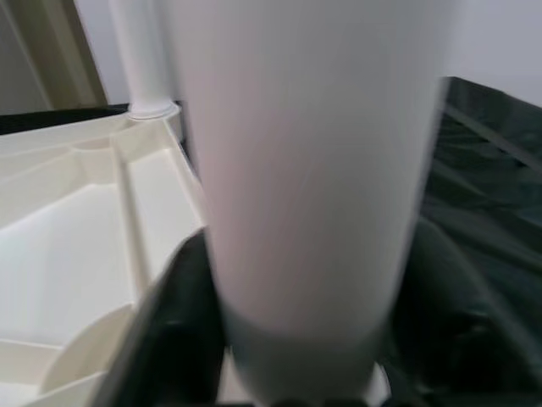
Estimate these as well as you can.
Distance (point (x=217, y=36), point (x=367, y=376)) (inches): 2.6
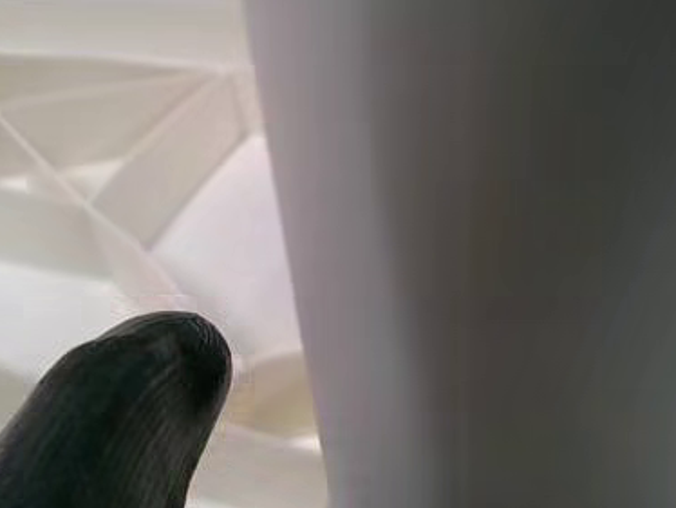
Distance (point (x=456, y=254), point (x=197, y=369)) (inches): 1.7
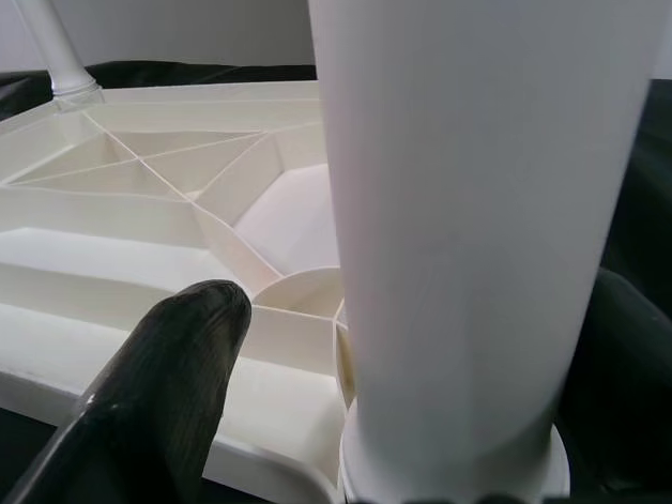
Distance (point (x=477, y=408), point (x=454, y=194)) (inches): 1.3
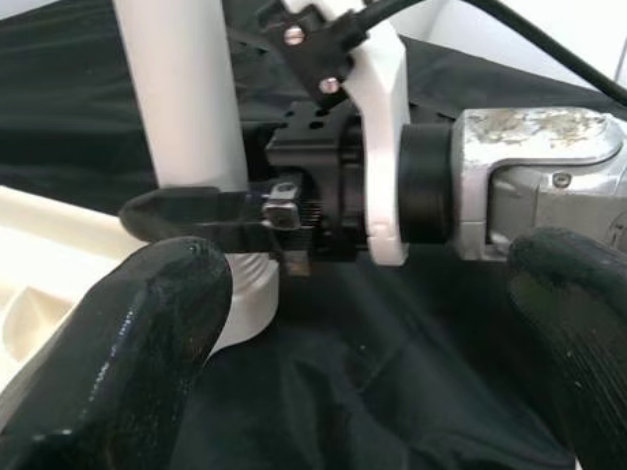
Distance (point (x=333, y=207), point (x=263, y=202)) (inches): 1.1
